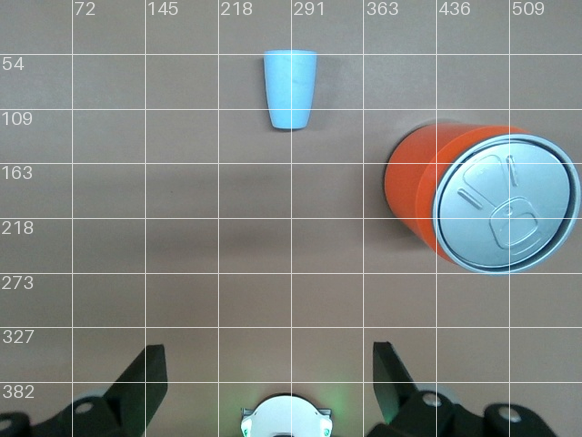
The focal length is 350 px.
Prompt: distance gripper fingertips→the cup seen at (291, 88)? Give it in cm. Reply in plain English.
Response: Approximately 41.4cm.

